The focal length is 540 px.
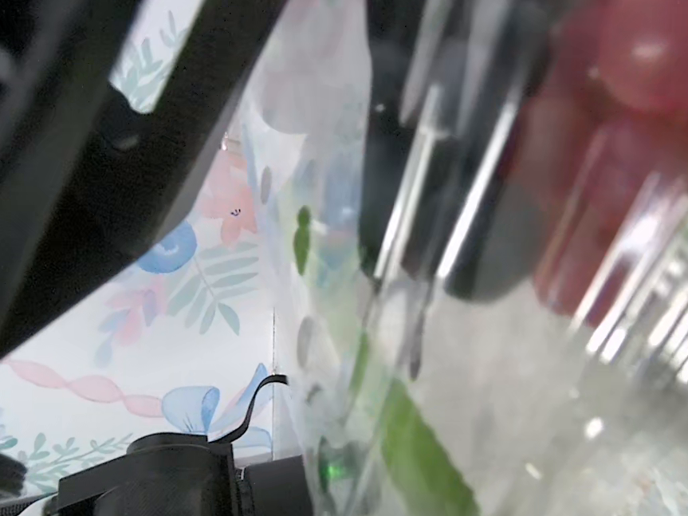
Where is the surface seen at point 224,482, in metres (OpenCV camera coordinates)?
(-0.065, 0.120, 0.320)

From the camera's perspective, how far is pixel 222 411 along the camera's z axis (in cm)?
70.2

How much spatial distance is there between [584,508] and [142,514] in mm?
240

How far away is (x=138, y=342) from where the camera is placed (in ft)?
2.115

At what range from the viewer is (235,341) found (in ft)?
2.207

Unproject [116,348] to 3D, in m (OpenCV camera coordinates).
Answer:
(-0.239, 0.095, 0.641)

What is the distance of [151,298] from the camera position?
0.631 m

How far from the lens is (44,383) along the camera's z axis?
633 mm

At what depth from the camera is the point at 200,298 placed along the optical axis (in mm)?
645

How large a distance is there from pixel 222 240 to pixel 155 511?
36.7 centimetres

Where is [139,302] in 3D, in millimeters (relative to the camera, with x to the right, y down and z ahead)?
(-211, 47, 628)

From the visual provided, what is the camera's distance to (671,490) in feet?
0.306

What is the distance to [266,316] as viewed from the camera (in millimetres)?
673

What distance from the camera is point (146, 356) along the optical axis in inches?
25.68
